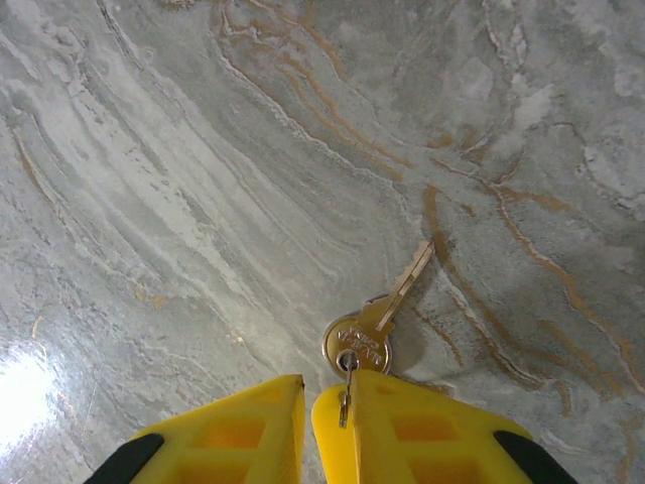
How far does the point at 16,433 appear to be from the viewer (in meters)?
0.15

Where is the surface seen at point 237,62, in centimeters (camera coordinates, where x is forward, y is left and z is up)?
(10.3, 2.3, 4.7)

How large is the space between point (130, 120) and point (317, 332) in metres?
0.08

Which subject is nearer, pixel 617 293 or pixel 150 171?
pixel 617 293

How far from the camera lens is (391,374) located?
0.10 m

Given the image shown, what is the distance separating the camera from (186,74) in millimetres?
108

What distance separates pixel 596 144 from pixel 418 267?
4.5cm

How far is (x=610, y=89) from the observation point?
0.08 meters

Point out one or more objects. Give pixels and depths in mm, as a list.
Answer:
- silvery key (360, 343): 101 mm
- marble table (202, 182): 111 mm

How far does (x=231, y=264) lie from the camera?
111 millimetres

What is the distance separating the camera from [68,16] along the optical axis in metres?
0.12

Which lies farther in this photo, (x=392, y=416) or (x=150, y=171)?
(x=150, y=171)

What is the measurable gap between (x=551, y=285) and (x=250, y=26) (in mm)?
96

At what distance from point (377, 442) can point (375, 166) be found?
6.0cm

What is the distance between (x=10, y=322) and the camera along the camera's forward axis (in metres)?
0.14

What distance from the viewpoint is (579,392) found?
0.288 ft

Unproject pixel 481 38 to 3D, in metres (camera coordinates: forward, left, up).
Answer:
(0.085, -0.034, 0.044)

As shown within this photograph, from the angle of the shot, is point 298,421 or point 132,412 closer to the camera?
point 298,421
